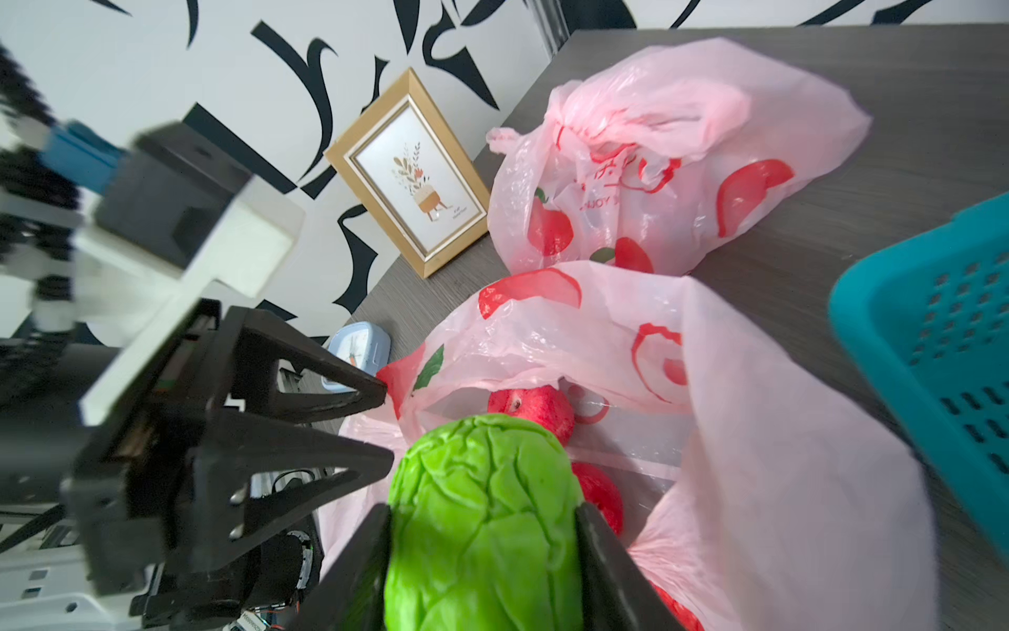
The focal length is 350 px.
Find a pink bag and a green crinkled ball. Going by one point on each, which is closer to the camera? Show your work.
Pink bag: at (667, 150), depth: about 22.2 cm
Green crinkled ball: at (485, 494), depth: about 7.6 cm
Compare the depths: 7.6 < 22.2
Closer: green crinkled ball
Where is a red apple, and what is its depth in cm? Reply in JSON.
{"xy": [541, 404], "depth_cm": 24.6}
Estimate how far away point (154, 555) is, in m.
0.125
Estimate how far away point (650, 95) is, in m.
0.224
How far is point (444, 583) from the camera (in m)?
0.068
